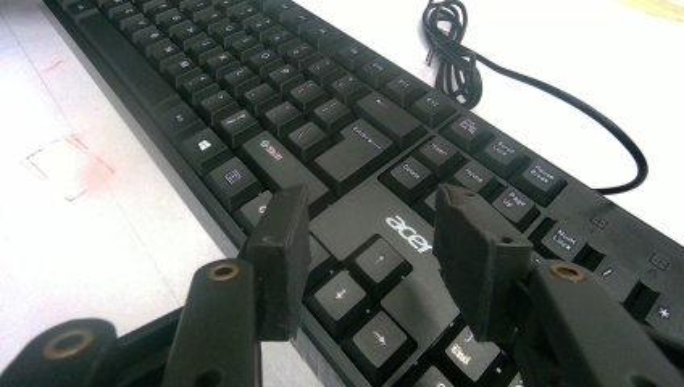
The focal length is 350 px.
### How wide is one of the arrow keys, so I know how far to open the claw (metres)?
0.017m

